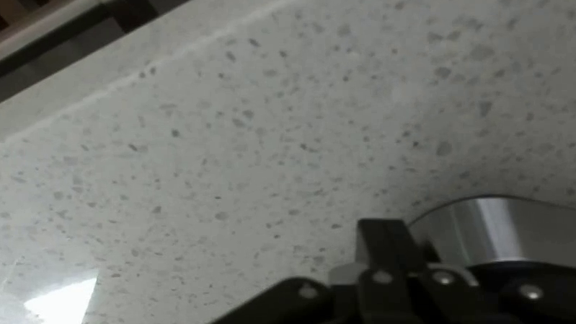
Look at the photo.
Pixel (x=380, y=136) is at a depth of 170 millimetres.
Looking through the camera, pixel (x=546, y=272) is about 161 millimetres away.
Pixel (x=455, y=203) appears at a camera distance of 181 millimetres.
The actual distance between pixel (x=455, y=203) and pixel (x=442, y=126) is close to 30 millimetres.
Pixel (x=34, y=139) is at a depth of 175 millimetres.
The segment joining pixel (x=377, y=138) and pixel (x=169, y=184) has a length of 74 millimetres.
